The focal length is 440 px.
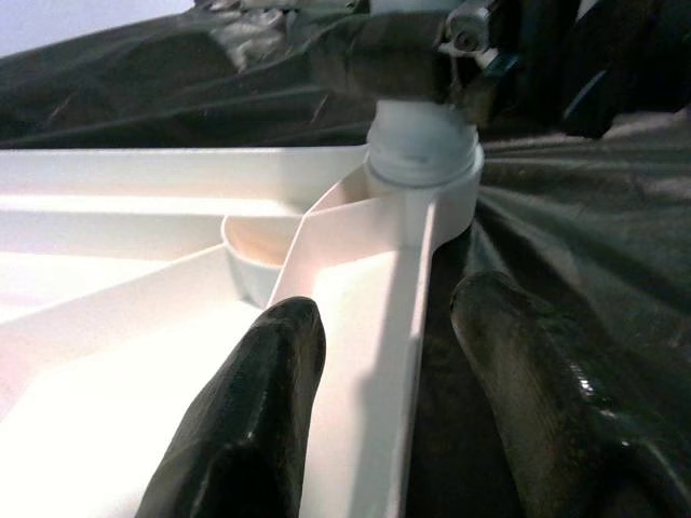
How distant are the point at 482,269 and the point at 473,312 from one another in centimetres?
10.4

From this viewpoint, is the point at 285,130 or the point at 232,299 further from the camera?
the point at 285,130

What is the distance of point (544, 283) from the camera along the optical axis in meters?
0.186

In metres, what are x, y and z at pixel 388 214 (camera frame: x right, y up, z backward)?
(0.018, 0.020, -0.187)

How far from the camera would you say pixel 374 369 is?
0.149 m

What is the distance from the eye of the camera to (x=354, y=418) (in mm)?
135

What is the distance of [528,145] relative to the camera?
0.810 ft

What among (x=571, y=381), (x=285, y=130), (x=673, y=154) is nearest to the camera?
(x=571, y=381)

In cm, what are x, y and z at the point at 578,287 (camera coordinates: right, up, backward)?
(9.6, -1.1, -18.1)

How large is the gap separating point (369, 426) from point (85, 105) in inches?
13.39

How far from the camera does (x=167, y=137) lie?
0.292 meters

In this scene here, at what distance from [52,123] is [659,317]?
1.283 feet

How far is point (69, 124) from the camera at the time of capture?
0.321 meters

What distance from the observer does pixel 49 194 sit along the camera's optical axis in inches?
9.80

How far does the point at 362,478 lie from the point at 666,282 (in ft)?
0.475

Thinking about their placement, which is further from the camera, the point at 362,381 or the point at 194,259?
the point at 194,259

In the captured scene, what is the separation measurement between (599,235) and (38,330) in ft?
0.790

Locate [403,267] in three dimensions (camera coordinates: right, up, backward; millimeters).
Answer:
(24, -3, -187)

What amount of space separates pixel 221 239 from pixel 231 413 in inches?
5.36

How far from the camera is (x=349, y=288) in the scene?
0.603 ft

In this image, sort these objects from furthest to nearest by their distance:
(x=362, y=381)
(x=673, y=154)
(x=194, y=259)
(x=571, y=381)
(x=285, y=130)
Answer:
(x=285, y=130) > (x=673, y=154) > (x=194, y=259) > (x=362, y=381) > (x=571, y=381)

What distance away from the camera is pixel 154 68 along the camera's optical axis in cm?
37.0

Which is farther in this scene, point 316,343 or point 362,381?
point 362,381
